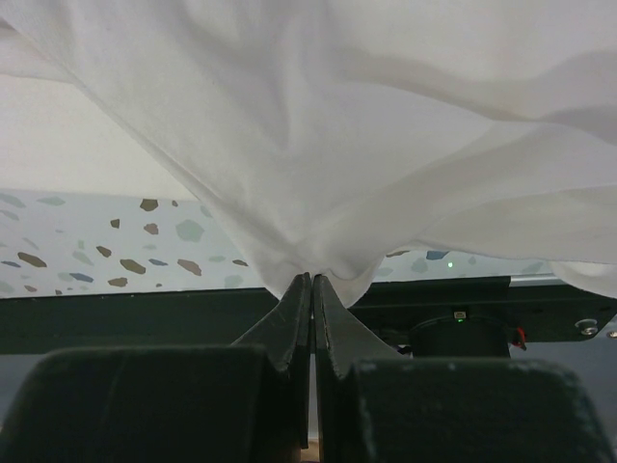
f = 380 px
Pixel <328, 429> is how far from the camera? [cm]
6 centimeters
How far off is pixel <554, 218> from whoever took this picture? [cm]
18 centimeters
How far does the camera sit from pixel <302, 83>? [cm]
13 centimeters
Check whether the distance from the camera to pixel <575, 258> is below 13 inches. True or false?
True
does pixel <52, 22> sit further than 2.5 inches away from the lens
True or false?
True
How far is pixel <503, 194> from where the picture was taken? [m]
0.16 meters
